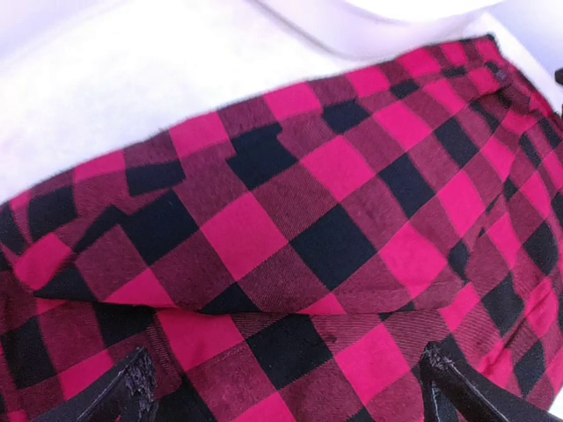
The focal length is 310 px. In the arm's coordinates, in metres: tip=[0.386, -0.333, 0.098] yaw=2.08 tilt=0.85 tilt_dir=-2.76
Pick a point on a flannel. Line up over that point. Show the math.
Flannel: pixel (299, 229)
Where the gripper would land: (266, 351)
Gap right in the picture ≈ 0.018 m
Gap up in the picture ≈ 0.071 m
Picture right, in the arm's axes = (cos(yaw), sin(yaw)) = (cos(2.08), sin(2.08)) = (-0.487, 0.873)
Picture up, in the arm's axes = (-sin(yaw), cos(yaw)) = (-0.873, -0.487)
Move = gap right × picture right + gap up × picture up = 0.018 × (-0.487, 0.873) + 0.071 × (-0.873, -0.487) = (-0.071, -0.019) m
Goal = tip + move = (0.386, -0.333) + (-0.071, -0.019) = (0.315, -0.352) m
Distance to move = √((-0.071)² + (-0.019)²) = 0.073 m
Already lined up (within 0.02 m)? 0.073 ≥ 0.02, so no
